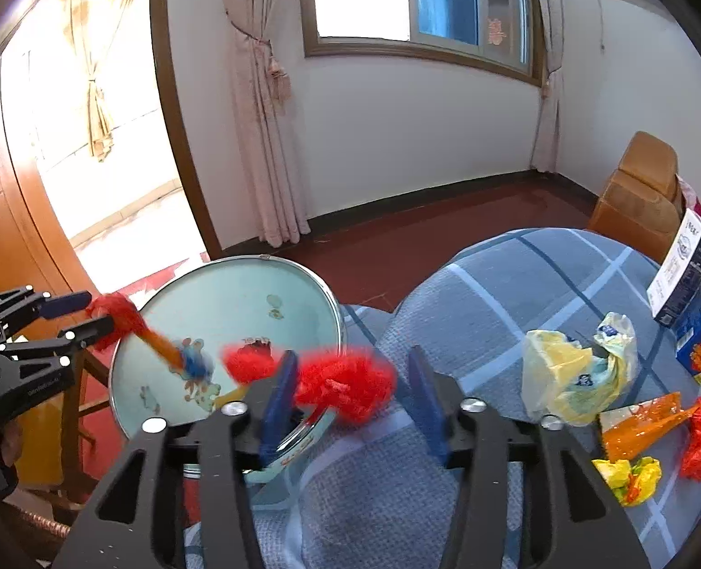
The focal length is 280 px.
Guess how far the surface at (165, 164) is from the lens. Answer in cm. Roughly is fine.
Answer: 205 centimetres
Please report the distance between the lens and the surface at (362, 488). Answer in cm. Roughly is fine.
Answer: 11 centimetres
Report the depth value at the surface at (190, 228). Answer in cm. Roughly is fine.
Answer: 161 centimetres
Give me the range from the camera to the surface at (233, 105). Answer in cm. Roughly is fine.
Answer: 80 centimetres
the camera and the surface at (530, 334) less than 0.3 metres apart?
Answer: yep
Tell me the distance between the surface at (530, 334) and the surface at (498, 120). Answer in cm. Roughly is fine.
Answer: 192 centimetres
